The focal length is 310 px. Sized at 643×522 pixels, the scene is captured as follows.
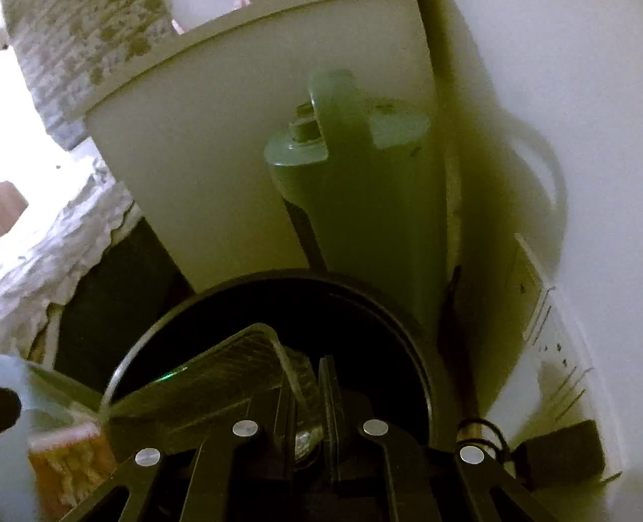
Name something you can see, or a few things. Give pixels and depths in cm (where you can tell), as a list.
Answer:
- bed (15, 281)
- clear plastic tray (220, 366)
- green can (362, 211): 28.3 cm

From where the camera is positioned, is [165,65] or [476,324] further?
[476,324]

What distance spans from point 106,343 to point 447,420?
30.86 inches

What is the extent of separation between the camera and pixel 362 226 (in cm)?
29.5

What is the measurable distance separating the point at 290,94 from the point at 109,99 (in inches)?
11.97

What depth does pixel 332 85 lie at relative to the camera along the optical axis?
0.732 ft

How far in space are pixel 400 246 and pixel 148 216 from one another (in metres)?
0.482

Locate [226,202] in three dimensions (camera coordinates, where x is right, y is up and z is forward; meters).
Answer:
(-0.163, 0.104, 0.521)

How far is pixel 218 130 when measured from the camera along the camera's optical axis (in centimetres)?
43.3

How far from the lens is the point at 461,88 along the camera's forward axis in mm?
354

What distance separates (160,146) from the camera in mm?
445

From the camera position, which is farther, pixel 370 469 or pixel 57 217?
pixel 57 217

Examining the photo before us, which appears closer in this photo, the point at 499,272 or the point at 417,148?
the point at 417,148

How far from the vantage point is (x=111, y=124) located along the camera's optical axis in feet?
1.340

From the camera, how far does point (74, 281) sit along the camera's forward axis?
0.599 metres

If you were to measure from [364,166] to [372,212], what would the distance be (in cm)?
4.8

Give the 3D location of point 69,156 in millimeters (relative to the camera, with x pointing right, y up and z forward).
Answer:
(-1739, 810, 1571)

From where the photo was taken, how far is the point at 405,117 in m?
0.277
